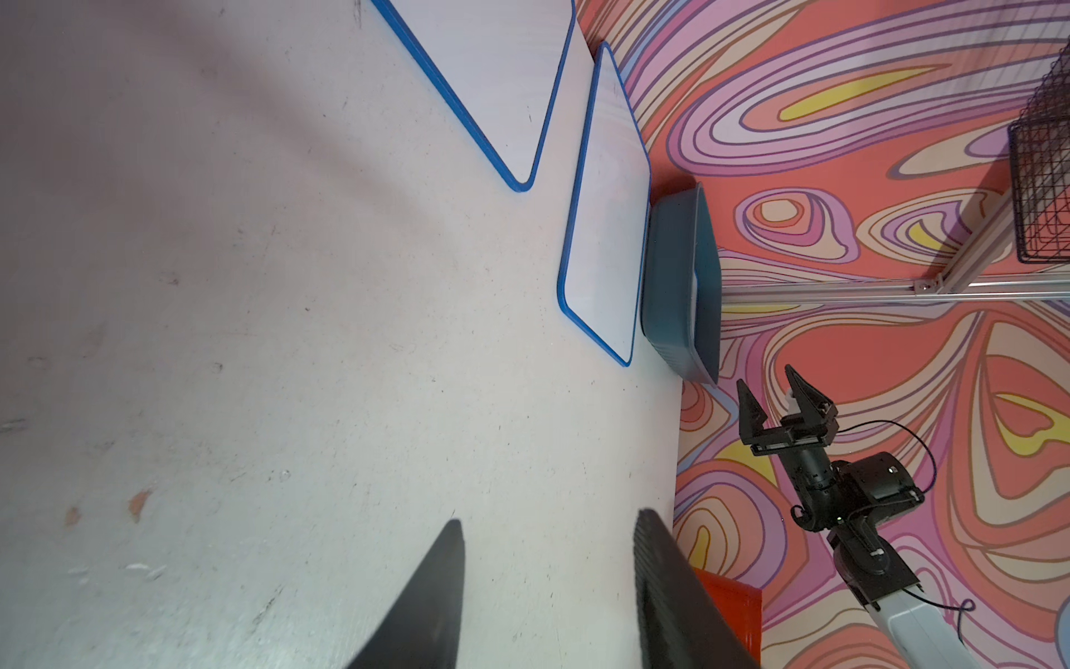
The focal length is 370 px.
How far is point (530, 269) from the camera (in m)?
0.290
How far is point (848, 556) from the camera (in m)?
0.477
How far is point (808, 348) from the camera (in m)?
0.767
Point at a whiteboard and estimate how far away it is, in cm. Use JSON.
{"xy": [599, 275], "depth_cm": 40.5}
